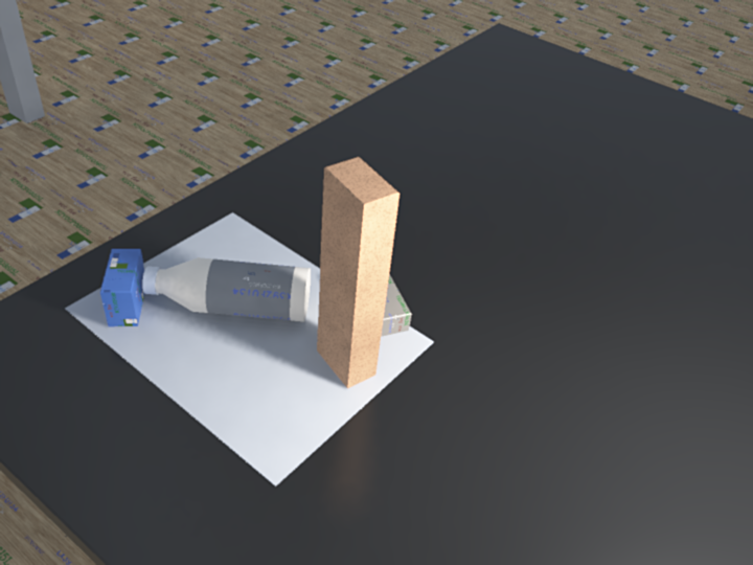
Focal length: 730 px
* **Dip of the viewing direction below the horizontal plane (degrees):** 43
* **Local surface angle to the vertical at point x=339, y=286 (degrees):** 0
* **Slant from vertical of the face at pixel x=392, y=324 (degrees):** 0
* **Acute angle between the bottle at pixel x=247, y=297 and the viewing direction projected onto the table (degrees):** 88
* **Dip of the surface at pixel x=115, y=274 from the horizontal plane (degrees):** 0
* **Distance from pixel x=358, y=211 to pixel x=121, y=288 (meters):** 0.296
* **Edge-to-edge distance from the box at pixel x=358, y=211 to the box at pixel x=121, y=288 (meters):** 0.193
